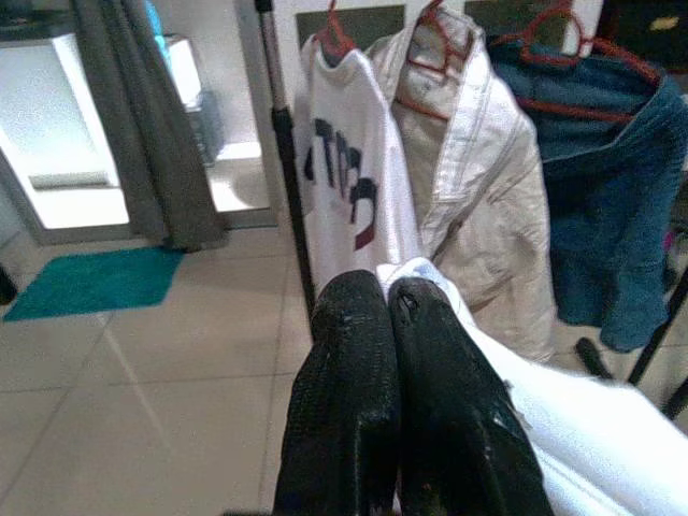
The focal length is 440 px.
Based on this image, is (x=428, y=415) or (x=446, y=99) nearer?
(x=428, y=415)

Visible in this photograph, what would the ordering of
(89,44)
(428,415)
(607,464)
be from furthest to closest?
(89,44), (607,464), (428,415)

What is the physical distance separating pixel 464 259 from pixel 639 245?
20.9cm

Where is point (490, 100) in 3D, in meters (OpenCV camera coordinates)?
(0.156, -0.174, 0.479)

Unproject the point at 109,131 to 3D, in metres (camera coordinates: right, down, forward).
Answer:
(-0.690, -0.366, 1.246)

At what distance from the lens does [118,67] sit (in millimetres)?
1166

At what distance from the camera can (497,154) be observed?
1.639 feet

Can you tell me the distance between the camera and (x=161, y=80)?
3.967 feet

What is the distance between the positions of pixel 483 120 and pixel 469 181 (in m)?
0.07

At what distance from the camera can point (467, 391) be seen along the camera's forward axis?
2.36 inches

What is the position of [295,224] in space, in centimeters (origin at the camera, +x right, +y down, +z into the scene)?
(-8.4, -5.4, 67.8)

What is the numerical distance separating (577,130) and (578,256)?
17.6 cm

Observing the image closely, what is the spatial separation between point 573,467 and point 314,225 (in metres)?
0.63

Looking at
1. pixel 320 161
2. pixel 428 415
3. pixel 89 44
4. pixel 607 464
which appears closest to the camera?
pixel 428 415

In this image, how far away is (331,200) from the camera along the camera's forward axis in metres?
0.65

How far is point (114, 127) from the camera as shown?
4.058 ft

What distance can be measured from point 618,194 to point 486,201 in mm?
168

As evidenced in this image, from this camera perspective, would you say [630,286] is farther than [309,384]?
Yes

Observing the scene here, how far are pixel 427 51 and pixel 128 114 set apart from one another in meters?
1.00

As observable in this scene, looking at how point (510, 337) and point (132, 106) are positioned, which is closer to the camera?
point (510, 337)

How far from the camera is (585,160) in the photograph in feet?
1.70

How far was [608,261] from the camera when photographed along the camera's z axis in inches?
22.39

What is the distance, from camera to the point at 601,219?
1.901 feet
